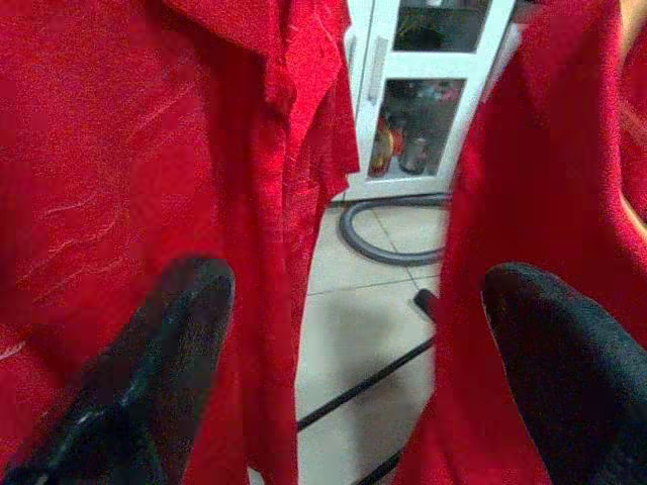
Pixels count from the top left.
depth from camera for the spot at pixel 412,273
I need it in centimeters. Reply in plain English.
The depth is 103.1 cm.

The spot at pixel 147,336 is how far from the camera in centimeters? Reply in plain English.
The depth is 6.6 cm.

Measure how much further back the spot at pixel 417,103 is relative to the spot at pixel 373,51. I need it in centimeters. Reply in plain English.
The spot at pixel 417,103 sits 13.3 cm further back.

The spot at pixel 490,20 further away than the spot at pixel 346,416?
Yes

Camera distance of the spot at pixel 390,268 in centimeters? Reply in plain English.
Somewhere near 103.8 cm.

